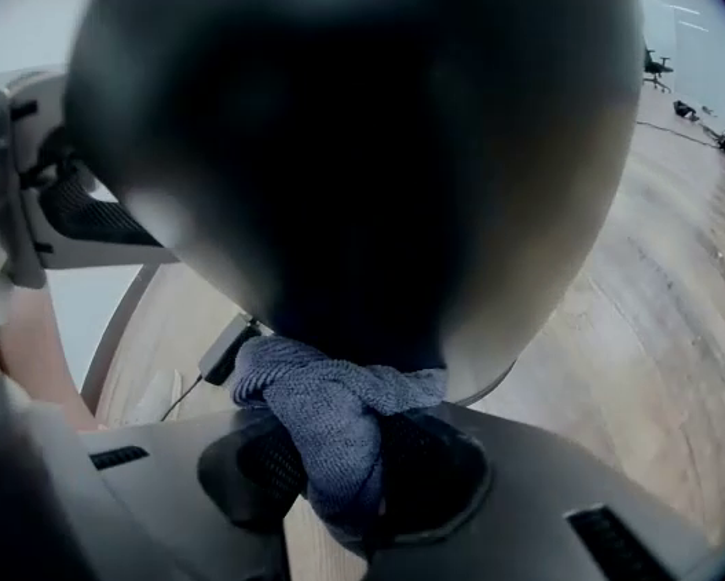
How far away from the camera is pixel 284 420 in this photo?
2.64 inches

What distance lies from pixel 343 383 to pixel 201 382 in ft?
1.22

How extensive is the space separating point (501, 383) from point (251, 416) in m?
0.20

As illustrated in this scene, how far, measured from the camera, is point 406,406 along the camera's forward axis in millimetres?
77

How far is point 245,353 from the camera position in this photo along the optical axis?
0.09m

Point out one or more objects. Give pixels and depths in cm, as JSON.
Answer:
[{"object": "blue cloth", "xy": [322, 413], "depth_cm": 6.8}]

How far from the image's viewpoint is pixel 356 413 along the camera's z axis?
7.4 centimetres

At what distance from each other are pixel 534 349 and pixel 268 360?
229mm

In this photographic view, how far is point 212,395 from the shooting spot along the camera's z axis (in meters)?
0.27

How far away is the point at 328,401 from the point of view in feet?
0.23

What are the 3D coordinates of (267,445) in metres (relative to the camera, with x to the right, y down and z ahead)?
(-0.033, 0.056, 0.060)

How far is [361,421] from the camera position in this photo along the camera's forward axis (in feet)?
0.24

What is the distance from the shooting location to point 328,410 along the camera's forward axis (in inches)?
2.71

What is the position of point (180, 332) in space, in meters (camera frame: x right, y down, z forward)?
(-0.451, 0.107, 0.409)
